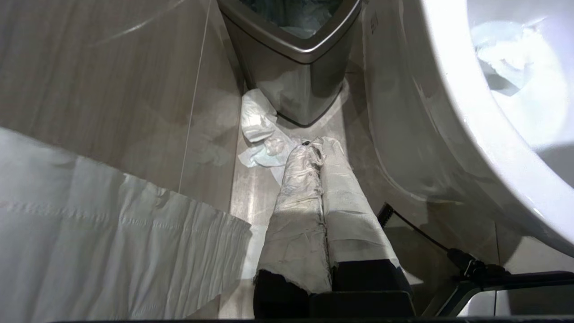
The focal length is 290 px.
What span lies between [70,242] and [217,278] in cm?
24.9

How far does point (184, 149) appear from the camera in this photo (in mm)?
425

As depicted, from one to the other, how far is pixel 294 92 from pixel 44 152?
499mm

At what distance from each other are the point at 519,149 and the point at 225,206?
526 mm

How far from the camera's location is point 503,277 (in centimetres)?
41.9

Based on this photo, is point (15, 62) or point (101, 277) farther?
point (15, 62)

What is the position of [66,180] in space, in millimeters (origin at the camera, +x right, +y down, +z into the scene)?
(-84, 6, 109)

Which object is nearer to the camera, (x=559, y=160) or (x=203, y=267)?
(x=203, y=267)

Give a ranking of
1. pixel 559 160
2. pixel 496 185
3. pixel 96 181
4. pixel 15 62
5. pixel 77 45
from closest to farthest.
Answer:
pixel 96 181 → pixel 15 62 → pixel 77 45 → pixel 496 185 → pixel 559 160

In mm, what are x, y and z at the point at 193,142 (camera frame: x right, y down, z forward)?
(-148, -35, 452)

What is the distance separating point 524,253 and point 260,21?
71.9 cm

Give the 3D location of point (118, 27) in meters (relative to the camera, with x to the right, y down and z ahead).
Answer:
(-0.158, -0.128, 0.269)

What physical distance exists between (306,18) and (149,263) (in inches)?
21.65

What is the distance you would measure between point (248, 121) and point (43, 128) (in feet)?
1.684

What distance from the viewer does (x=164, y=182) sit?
377 mm

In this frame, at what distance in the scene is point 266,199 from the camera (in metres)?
0.678

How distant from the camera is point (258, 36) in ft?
1.546

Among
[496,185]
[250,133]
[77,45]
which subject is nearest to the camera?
[77,45]

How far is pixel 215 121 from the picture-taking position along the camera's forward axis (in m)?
0.549

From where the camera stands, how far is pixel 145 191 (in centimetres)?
16.5

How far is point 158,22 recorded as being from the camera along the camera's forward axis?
0.335m

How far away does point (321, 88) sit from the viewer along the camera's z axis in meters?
0.603

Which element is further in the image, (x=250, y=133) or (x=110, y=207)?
(x=250, y=133)
